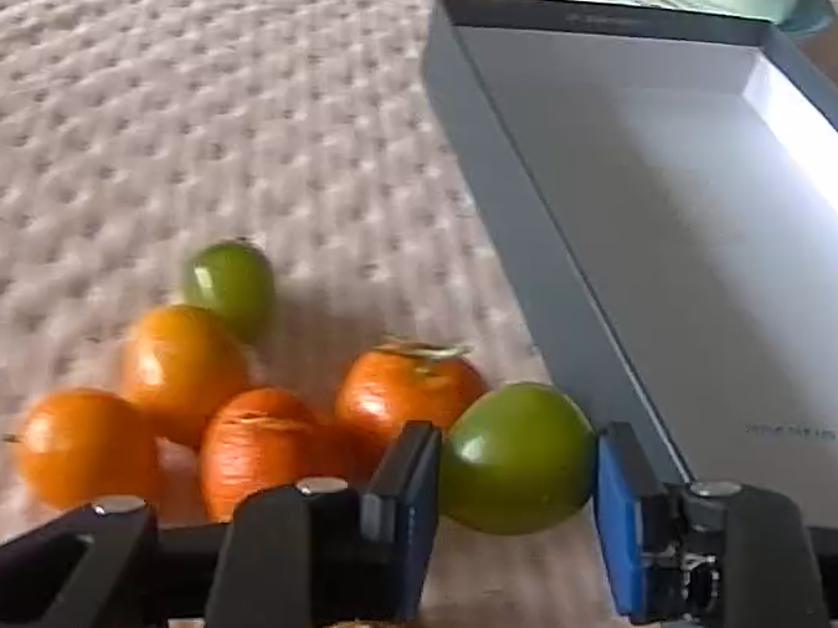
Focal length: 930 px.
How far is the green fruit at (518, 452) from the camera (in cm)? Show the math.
Actual size: about 2.6 cm
Edge pixels: (511, 536), (524, 383)
Size in pixels = sqrt((524 - 511)^2 + (536 - 383)^2) = 154 px
Distance from the camera = focal length * actual size / size in pixels = 930 * 2.6 / 154 = 15.7 cm
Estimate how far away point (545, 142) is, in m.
0.363
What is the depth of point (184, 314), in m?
0.221
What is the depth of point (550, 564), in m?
0.221
